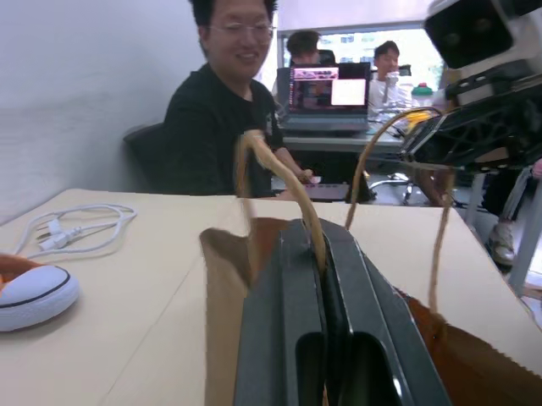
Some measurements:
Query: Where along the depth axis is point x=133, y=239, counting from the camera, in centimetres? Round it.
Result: 54 cm from the camera.
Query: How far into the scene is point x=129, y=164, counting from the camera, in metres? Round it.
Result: It's roughly 0.94 m from the lens.
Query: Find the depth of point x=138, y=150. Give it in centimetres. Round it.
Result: It's roughly 96 cm from the lens.
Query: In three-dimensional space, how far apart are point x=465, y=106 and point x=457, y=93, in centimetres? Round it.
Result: Best guess: 2 cm.
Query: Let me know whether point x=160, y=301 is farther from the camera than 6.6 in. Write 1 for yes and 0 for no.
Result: 1
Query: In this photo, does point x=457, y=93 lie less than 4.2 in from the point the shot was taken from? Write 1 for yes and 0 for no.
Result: 0
